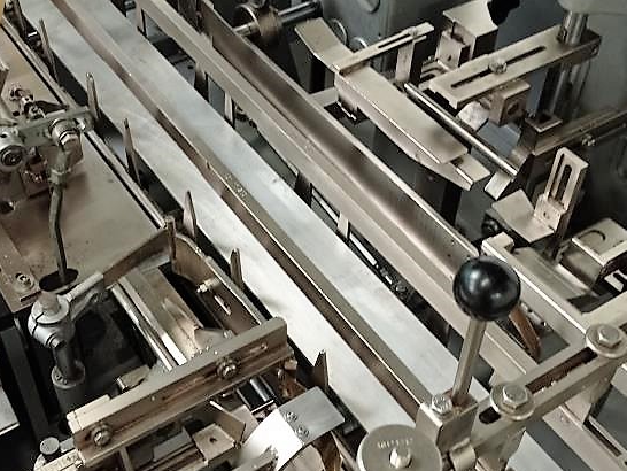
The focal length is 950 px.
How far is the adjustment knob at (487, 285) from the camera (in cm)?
46.2
